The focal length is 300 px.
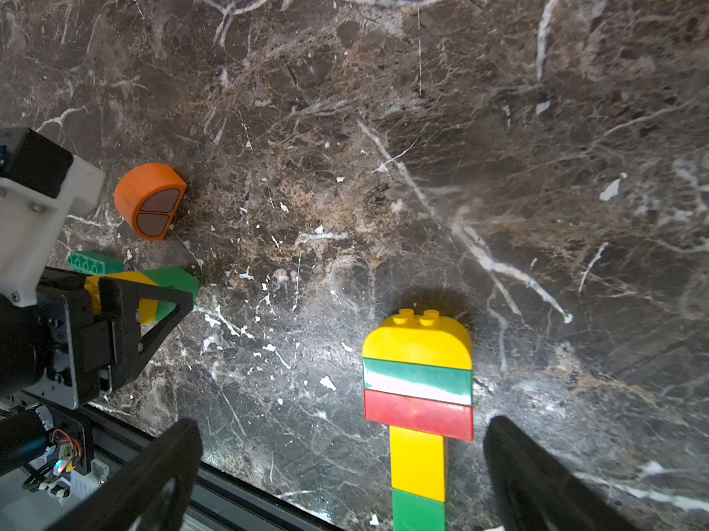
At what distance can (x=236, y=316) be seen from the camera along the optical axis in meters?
0.265

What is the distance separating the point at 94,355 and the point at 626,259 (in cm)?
30.2

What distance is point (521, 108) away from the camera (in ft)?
0.564

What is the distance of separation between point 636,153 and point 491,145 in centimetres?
6.7

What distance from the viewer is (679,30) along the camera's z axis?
14.6 centimetres

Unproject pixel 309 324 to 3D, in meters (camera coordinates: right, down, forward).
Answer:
(-0.036, 0.044, 0.237)

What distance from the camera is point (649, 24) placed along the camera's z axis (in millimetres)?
150

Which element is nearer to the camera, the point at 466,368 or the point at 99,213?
the point at 466,368

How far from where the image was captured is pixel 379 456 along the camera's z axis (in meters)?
0.225

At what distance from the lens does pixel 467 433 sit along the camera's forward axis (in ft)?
0.552

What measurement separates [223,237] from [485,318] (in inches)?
8.61

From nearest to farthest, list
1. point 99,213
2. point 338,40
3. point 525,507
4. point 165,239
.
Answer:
point 525,507 → point 338,40 → point 165,239 → point 99,213

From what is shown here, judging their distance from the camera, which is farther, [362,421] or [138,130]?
[138,130]

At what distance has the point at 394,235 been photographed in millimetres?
205

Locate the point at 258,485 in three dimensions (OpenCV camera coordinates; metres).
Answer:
(-0.090, 0.190, 0.274)

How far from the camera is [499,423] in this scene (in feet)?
0.299

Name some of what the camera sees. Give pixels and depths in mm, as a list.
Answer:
- ice cream assembly [418, 390]: 176 mm

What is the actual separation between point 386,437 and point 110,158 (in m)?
0.380
